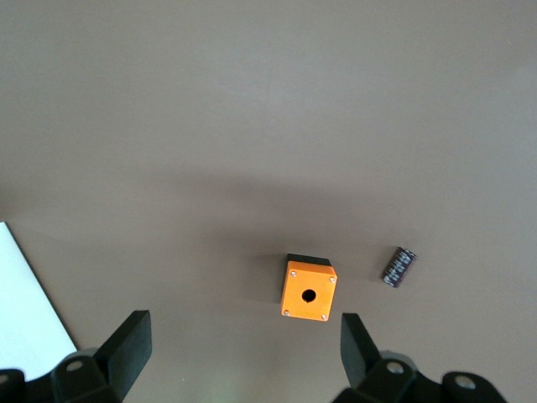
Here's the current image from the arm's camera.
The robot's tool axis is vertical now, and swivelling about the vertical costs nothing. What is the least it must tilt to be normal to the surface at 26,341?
83 degrees

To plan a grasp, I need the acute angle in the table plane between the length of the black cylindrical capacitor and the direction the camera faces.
26 degrees

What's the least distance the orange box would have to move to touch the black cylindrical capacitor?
90 mm

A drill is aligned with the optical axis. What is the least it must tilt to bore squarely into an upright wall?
77 degrees

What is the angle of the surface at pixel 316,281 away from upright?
88 degrees

